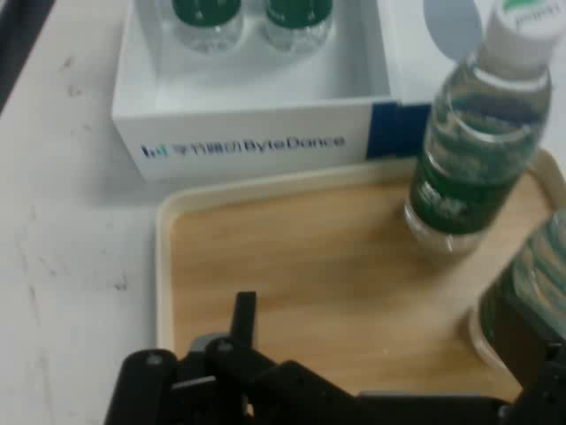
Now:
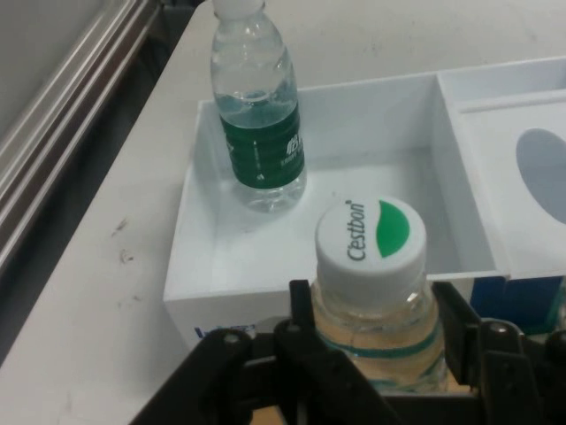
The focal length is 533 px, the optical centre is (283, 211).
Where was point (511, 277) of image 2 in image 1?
[402, 104]
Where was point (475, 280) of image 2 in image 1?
[373, 106]
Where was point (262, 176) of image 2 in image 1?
[200, 14]
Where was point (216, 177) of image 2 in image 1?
[158, 18]
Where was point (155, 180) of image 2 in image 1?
[97, 19]
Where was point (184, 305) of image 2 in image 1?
[131, 123]
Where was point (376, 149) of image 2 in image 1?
out of view
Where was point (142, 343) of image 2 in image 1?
[95, 164]
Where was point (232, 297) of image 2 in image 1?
[172, 116]
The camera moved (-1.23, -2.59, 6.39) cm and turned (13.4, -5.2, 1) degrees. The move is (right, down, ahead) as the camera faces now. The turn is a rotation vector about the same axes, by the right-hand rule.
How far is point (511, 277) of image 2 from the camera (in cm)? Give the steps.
Match in image 1: (402, 104)
Lens distortion: small
Without the rotation = (402, 104) rotated by (-13.4, 5.2, -1) degrees = (450, 227)
Shift in x = 450 - 511 = -61 px
Pixels from centre = 450 - 283 = 167 px
Depth = (focal length * move right - pixels from centre * move ahead) / shift = (533 * (-1.23) - 167 * 6.39) / (-61) = (-655.59 - 1067.13) / (-61) = -1722.72 / (-61) = 28.2 cm
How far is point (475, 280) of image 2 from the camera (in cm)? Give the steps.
Match in image 1: (373, 106)
Lens distortion: small
Without the rotation = (373, 106) rotated by (-13.4, 5.2, -1) degrees = (421, 229)
Shift in x = 421 - 475 = -54 px
Pixels from centre = 421 - 283 = 138 px
Depth = (focal length * move right - pixels from centre * move ahead) / shift = (533 * (-1.23) - 138 * 6.39) / (-54) = (-655.59 - 881.82) / (-54) = -1537.41 / (-54) = 28.5 cm
